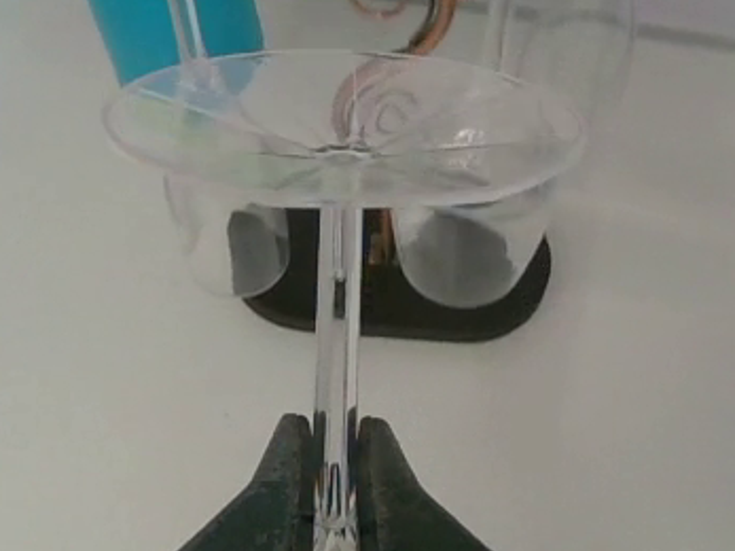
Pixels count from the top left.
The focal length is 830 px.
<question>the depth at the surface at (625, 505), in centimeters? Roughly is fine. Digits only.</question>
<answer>49</answer>
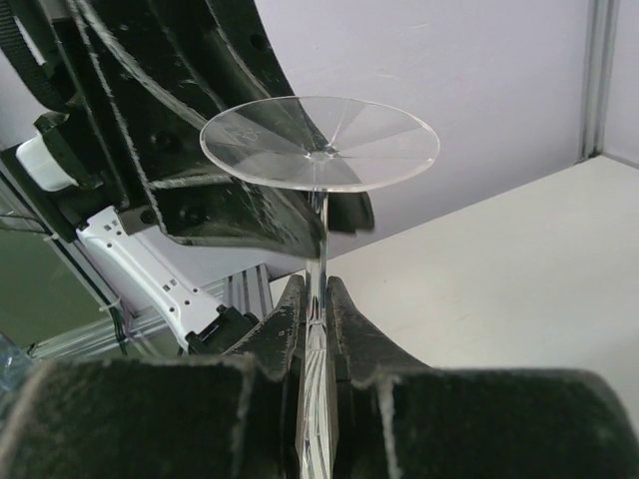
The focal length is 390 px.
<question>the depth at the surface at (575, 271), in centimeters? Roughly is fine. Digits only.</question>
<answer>56</answer>
